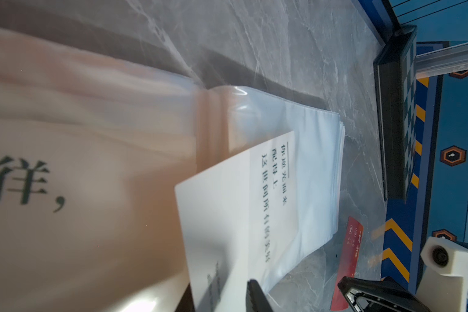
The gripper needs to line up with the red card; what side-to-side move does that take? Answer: Right: 22.0 cm
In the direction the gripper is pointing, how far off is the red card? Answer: 20.2 cm
